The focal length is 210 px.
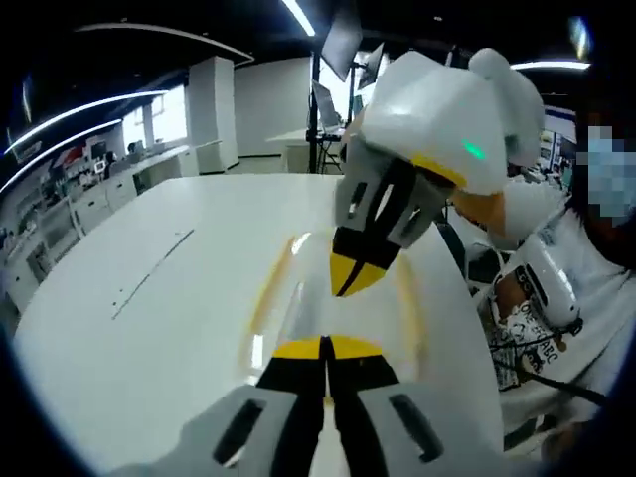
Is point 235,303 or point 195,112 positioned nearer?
point 235,303

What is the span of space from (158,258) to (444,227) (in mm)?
1030

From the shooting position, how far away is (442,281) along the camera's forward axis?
0.301m

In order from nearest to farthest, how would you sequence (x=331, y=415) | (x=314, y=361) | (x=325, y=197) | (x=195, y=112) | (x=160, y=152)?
(x=314, y=361) → (x=331, y=415) → (x=325, y=197) → (x=195, y=112) → (x=160, y=152)

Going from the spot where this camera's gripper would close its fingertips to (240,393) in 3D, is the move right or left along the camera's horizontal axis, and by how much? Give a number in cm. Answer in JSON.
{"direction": "left", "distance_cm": 2.4}

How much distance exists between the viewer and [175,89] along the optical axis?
3.341 m

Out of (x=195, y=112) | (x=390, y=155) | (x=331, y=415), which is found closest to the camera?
(x=390, y=155)

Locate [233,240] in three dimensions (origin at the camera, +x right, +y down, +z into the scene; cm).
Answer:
(-18.6, 0.7, 40.9)

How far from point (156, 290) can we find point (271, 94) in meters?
5.017

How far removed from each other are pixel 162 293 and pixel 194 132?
4.728m

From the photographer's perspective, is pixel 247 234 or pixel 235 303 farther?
pixel 247 234

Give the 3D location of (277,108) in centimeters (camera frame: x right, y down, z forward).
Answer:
(-102.2, -293.7, 406.2)

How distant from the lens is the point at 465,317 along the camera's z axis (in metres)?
0.235

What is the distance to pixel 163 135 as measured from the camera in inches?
156.12

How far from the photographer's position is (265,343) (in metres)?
0.220

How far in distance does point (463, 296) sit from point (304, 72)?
5049 mm

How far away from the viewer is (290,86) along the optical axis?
3780mm

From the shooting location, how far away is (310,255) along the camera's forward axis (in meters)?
0.368

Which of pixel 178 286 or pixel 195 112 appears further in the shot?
pixel 195 112

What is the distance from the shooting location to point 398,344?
0.216 metres

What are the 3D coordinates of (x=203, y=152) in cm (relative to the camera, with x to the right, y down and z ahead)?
(-243.4, -173.3, 352.2)

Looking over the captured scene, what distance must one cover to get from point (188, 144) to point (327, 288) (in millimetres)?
5511

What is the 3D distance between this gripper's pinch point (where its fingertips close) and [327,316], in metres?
0.143

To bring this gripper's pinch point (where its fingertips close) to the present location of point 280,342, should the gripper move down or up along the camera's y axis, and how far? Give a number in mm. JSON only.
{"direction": "down", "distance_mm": 74}

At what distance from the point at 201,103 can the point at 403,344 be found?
488.7 centimetres

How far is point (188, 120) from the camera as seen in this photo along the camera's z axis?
3751 millimetres

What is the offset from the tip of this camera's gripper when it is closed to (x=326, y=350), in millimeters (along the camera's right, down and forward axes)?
(5, 6, -30)
